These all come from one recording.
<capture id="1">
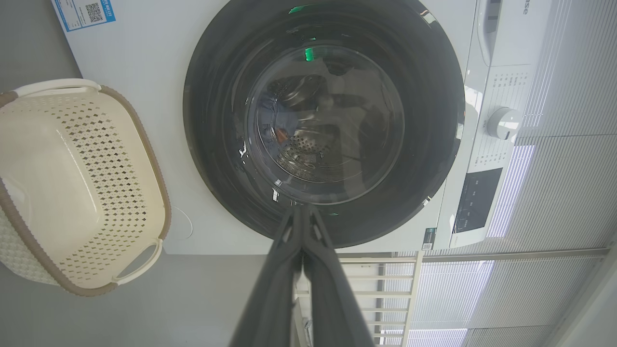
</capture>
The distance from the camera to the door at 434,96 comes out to thirty-four centimetres.
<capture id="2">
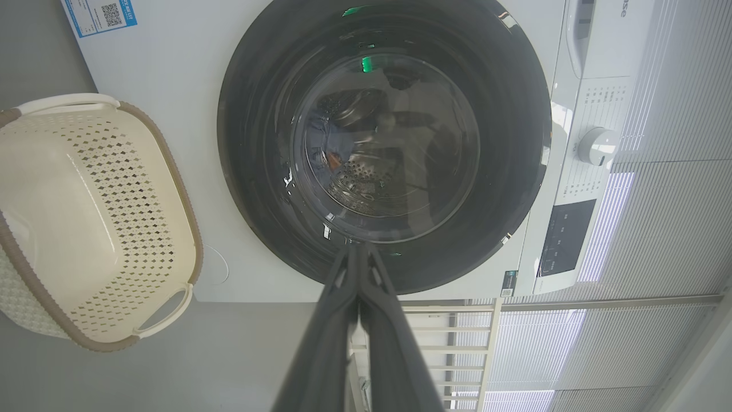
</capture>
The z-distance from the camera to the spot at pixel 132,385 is forty-four centimetres.
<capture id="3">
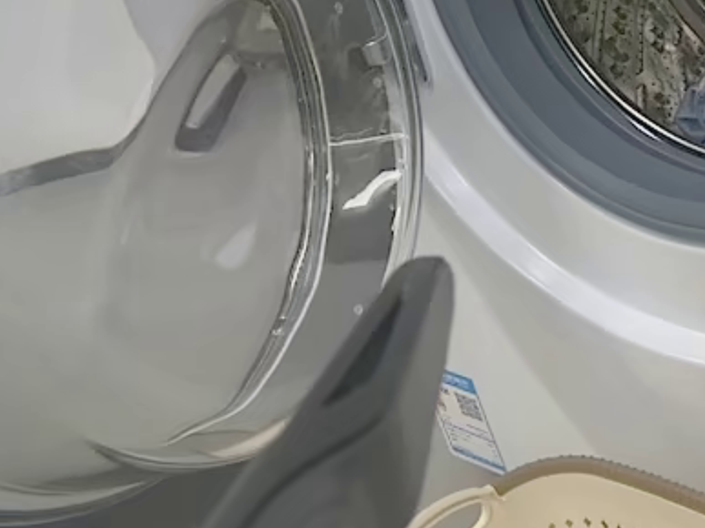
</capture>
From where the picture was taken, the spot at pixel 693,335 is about fifty centimetres away.
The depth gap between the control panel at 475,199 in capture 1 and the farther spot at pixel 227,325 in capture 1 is forty-eight centimetres.
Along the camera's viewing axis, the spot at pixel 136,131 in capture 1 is thirty-eight centimetres out.
